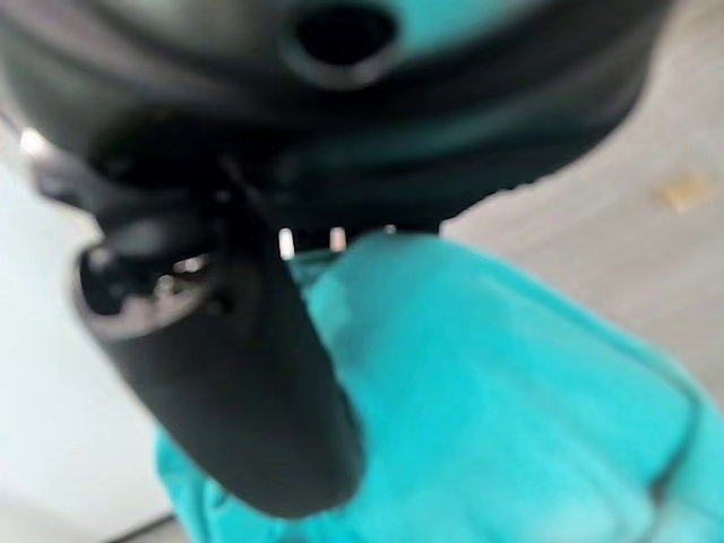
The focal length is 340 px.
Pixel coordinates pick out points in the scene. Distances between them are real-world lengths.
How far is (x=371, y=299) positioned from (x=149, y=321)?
55 millimetres

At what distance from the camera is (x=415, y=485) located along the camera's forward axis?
0.092 metres

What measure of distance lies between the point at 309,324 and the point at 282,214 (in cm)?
2.3

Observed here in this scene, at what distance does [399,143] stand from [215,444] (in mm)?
66

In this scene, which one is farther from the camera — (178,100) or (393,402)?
(393,402)

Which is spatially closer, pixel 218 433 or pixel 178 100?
pixel 178 100

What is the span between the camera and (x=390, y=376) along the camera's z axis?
3.60 inches

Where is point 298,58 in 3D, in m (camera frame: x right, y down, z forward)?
(-0.008, -0.027, 0.041)

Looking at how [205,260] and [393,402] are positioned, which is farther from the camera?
[393,402]

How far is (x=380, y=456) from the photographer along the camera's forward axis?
9.2 centimetres

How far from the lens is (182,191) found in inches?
2.11

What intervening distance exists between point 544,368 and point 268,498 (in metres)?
0.079

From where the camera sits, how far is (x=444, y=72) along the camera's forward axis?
43mm

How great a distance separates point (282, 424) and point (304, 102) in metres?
0.057

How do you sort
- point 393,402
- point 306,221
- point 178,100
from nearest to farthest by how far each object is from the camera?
point 178,100
point 306,221
point 393,402

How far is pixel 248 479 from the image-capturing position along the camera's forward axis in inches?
3.05

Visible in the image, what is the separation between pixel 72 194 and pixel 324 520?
0.108m

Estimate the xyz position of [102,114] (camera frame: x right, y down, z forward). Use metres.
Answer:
(-0.035, -0.023, 0.046)

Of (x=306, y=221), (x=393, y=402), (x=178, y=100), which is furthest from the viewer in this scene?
(x=393, y=402)

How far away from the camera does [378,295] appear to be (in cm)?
9.5

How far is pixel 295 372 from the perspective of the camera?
0.066 metres

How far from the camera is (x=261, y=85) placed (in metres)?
0.043

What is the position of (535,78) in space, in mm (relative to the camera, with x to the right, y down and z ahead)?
(23, -27, 45)
